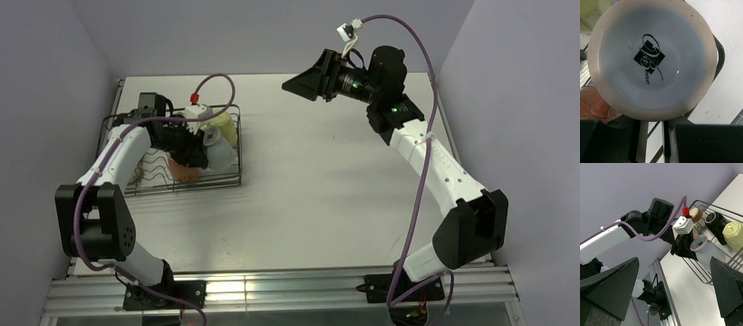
To be level with the black cup at (714, 219), the gripper must still advance 307 mm.
Measured against the claw, the black cup at (714, 219) lies right.
